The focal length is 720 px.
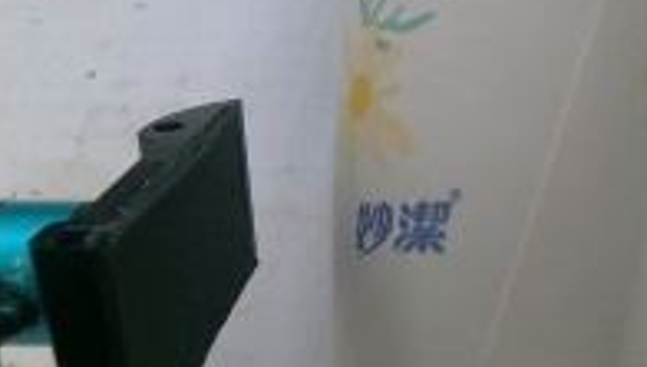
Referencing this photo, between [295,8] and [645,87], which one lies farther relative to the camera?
[295,8]

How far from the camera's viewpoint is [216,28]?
260mm

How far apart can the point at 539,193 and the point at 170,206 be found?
0.138ft

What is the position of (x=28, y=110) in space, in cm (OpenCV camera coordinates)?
(-9.7, -2.5, 25.9)

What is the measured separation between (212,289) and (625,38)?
0.059 meters

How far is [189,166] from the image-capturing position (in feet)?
0.298

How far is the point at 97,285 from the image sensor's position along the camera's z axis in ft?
0.242

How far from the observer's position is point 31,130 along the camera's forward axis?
0.834 feet

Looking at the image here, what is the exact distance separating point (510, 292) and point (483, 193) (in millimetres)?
13

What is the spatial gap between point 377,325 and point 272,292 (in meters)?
0.133

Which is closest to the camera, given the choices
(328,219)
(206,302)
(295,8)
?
(206,302)

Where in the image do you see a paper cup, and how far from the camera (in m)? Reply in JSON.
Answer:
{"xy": [546, 87], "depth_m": 0.068}

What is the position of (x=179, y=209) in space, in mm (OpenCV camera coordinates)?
(-16, 3, 88)

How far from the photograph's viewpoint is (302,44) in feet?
0.816

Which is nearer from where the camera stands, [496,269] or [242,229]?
[496,269]

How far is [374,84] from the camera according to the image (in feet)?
0.266

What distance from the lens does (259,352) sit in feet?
0.657

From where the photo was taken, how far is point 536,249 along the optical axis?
6.9 centimetres
